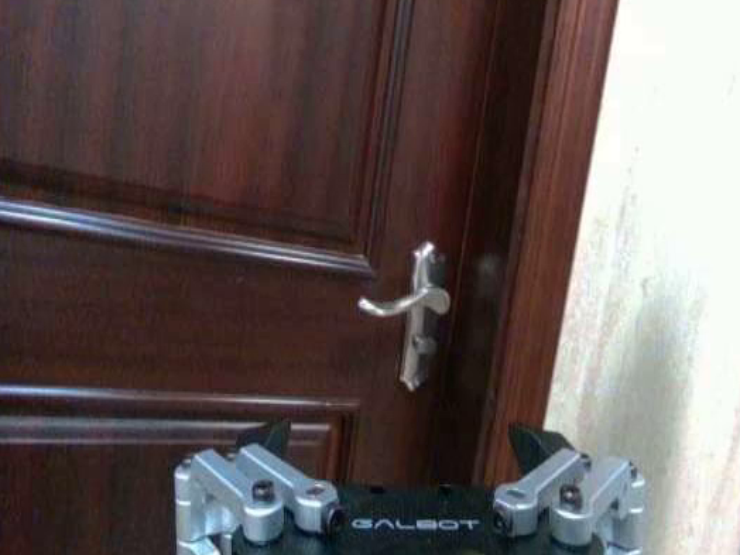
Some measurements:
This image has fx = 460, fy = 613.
Prompt: I want to know how far the metal lever handle at (x=410, y=307) is from the camera.
Response: 509 mm

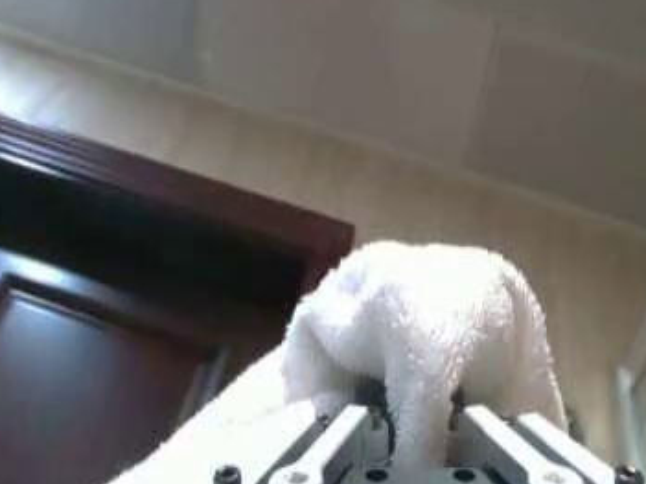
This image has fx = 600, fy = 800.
Prompt: I want to know how far the spot at pixel (x=205, y=26) is from the camera.
Response: 1240 mm

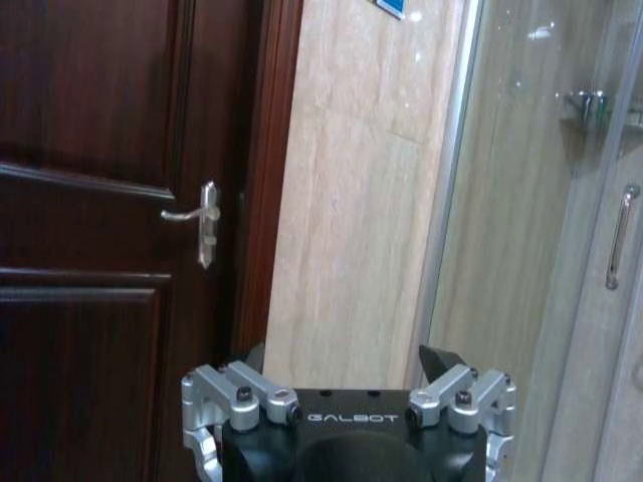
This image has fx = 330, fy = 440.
Prompt: I want to know how far the spot at pixel (x=202, y=64) is from the camera.
Response: 653 mm

